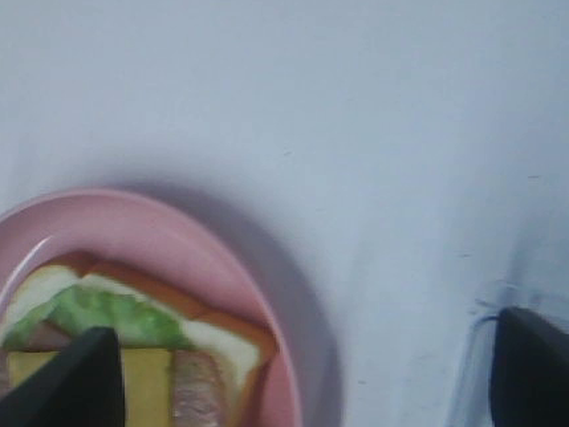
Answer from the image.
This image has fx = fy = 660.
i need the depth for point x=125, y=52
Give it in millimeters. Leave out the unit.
340
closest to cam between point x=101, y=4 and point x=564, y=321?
point x=564, y=321
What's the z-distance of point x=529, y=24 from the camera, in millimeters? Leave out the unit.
283
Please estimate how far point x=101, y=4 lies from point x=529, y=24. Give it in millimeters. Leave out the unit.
211
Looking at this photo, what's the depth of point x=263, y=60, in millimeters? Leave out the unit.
318
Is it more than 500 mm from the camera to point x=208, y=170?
Nope
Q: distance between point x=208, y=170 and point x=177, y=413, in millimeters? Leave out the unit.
114
